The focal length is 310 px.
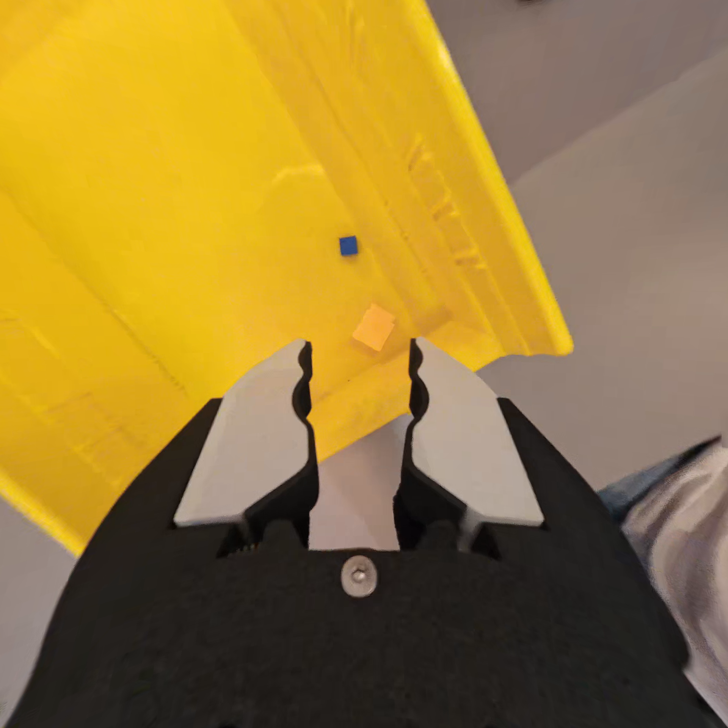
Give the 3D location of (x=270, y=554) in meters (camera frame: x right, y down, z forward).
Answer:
(-0.016, 0.032, 0.052)

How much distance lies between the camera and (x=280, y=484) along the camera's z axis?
2.65 inches

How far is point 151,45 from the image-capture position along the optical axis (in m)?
0.16

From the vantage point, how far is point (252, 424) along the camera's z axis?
83mm

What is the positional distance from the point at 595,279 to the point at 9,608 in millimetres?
572

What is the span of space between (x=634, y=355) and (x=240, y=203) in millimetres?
288

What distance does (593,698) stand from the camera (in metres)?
0.04

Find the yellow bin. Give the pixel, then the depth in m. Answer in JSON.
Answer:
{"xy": [157, 197], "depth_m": 0.182}

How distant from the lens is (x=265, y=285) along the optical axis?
198mm

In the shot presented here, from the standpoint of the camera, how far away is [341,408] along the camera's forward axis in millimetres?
190

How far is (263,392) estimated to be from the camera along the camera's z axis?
9.4cm

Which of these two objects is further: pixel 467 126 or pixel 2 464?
pixel 2 464

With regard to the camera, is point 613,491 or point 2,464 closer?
point 2,464

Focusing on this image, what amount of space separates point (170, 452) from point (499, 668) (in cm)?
7.6

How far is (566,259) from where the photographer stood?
0.661 feet

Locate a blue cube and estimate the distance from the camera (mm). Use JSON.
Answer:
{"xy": [348, 245], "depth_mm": 183}

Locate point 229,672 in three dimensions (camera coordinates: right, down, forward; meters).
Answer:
(-0.018, 0.040, 0.040)

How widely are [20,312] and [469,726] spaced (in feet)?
0.74

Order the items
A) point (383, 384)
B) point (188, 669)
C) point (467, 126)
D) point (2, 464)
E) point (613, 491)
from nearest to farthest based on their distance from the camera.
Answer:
1. point (188, 669)
2. point (467, 126)
3. point (2, 464)
4. point (383, 384)
5. point (613, 491)
